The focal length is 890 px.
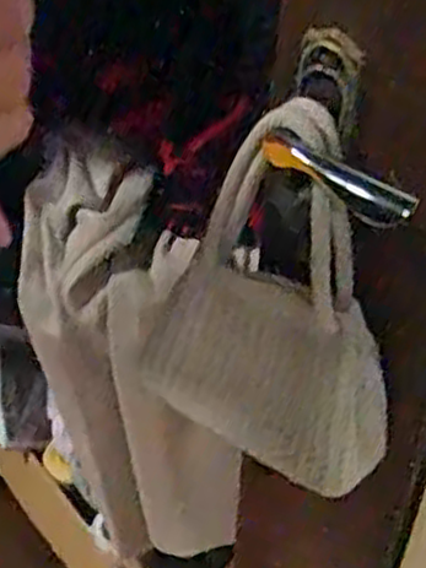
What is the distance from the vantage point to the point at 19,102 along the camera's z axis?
345 millimetres

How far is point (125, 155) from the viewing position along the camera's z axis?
77.2 cm

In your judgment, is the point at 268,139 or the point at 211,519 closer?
the point at 268,139

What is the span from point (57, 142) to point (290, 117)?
0.332 m

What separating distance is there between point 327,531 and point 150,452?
18.8 centimetres

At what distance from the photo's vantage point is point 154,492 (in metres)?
0.885

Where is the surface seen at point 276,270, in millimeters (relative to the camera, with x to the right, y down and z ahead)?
(40, -8, 562)

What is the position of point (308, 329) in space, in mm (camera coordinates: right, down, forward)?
(61, 30, 568)

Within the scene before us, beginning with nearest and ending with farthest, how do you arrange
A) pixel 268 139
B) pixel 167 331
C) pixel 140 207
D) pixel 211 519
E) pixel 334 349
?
pixel 268 139 < pixel 334 349 < pixel 167 331 < pixel 140 207 < pixel 211 519

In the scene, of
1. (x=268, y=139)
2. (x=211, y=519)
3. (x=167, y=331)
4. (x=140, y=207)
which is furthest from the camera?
(x=211, y=519)

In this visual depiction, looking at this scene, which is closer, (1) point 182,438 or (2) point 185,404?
(2) point 185,404

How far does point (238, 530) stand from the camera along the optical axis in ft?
2.862

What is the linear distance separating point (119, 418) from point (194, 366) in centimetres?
23.9

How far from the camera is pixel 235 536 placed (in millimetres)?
878

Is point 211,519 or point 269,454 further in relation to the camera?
point 211,519

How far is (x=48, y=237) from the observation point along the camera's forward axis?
2.575ft

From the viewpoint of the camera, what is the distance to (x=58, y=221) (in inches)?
30.51

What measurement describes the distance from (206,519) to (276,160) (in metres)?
0.478

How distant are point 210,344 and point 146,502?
0.348 metres

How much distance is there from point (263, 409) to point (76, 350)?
0.768ft

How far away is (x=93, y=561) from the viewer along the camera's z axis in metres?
1.113

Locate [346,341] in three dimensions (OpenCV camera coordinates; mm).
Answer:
(84, 37, 559)

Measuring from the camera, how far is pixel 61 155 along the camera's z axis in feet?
2.544
